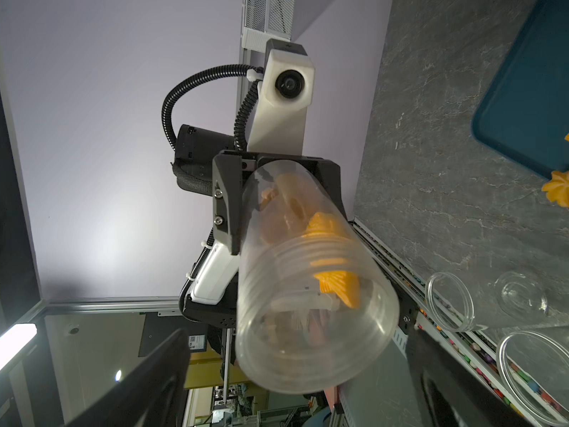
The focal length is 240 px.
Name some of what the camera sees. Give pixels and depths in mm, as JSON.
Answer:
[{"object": "teal tray", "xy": [531, 84], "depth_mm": 290}]

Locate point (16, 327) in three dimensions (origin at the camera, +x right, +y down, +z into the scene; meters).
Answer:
(-0.640, 0.255, 0.621)

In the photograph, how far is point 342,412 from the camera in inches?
30.94

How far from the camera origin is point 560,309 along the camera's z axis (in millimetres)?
258

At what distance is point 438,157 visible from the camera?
0.44 metres

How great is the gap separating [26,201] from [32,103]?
237mm

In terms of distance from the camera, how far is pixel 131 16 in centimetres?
57.7

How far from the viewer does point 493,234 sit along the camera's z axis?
1.097 feet

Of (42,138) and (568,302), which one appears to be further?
(42,138)

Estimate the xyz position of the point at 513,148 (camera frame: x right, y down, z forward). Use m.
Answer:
(0.317, -0.084, 0.309)

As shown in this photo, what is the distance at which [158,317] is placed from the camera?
2.984 feet

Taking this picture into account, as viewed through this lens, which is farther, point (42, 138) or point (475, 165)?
point (42, 138)

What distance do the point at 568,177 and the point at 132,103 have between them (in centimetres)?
82.9

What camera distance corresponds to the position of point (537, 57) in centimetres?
28.4

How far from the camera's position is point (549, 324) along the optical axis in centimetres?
26.9

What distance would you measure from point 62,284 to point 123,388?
90.8cm

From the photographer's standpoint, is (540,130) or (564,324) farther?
(540,130)

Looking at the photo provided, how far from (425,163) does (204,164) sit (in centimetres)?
43.3
